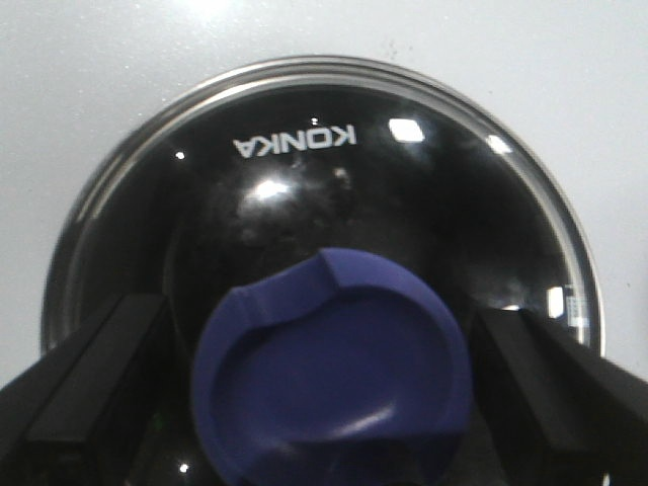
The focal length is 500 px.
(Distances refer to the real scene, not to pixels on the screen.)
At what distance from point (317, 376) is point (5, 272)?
20.4 centimetres

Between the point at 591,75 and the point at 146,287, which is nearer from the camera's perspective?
the point at 146,287

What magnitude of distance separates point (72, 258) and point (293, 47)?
14.4cm

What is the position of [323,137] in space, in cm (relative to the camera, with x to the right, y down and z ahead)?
(0.0, -2.6, 15.2)

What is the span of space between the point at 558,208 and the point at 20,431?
151 millimetres

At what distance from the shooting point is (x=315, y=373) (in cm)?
10.7

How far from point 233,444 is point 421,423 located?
3.8 cm

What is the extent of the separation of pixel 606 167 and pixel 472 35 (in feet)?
0.303

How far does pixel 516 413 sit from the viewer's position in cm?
8.7

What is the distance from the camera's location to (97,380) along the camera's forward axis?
83 mm

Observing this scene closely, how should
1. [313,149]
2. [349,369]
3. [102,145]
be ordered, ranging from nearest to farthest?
[349,369]
[313,149]
[102,145]

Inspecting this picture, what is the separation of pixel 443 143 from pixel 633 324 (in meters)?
0.162

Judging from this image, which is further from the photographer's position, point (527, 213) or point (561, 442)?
point (527, 213)

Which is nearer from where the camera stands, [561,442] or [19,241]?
[561,442]

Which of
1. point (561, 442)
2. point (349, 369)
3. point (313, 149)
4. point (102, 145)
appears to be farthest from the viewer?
point (102, 145)

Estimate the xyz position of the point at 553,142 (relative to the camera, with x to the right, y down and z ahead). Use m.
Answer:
(0.112, -0.038, 0.245)

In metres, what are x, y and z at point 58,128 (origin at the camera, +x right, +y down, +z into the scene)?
(-0.128, -0.044, 0.240)

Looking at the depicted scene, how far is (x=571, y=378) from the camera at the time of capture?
8.5cm

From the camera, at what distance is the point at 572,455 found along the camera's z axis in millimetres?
75

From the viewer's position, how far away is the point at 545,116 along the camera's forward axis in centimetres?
24.5

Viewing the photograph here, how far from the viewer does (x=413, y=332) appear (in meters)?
0.103

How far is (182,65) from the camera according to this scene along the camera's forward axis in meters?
0.241

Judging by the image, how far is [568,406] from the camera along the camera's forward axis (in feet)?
0.271
